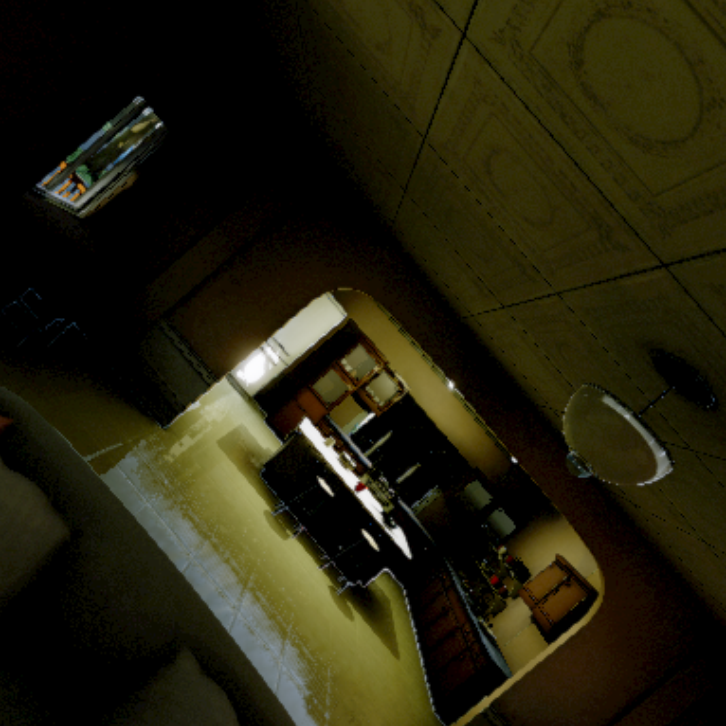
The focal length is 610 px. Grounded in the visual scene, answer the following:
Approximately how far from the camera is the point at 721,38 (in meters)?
1.23

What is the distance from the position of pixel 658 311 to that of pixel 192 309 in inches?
174

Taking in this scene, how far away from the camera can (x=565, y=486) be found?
19.4 feet

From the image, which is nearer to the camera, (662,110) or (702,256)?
(662,110)

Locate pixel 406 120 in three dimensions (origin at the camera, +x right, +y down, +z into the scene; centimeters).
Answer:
(21, -121, 300)

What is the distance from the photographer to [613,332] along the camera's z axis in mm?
2800

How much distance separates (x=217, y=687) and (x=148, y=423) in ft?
12.9

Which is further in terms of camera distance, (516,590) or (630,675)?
(516,590)

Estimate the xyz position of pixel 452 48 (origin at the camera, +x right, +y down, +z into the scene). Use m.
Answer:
(0.31, -1.11, 2.12)

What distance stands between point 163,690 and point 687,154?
2.10 meters

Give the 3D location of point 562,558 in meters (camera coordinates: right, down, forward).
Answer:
(2.52, 2.49, 8.03)

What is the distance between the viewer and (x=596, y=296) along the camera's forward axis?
8.74 ft

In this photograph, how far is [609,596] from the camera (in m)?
5.95

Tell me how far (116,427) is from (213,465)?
1.58 meters

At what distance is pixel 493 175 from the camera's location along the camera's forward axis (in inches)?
103

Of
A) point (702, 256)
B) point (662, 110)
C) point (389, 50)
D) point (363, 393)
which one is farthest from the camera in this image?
point (363, 393)

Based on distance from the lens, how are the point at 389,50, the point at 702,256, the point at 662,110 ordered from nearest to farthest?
the point at 662,110, the point at 702,256, the point at 389,50

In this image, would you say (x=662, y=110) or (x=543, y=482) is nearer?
(x=662, y=110)

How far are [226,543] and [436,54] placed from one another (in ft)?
13.8

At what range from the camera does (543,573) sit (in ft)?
26.6

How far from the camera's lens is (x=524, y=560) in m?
9.58

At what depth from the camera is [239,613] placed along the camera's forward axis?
4438mm

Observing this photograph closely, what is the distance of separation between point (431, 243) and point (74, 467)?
308 centimetres
